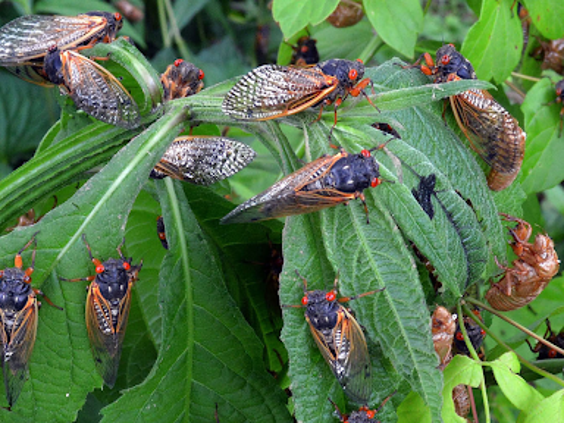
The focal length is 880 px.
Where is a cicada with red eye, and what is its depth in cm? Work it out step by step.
Location: (15, 320)
Edges: (12, 406), (34, 234)
Apparent size = √((34 - 12)² + (406 - 234)²) = 173 px
Physical size ≈ 3.8 cm
Distance from the camera = focal length × physical size / apparent size = 880 × 3.8 / 173 = 19.3 cm
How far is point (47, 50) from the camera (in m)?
0.225
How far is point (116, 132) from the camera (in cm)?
21.0
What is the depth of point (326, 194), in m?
0.191
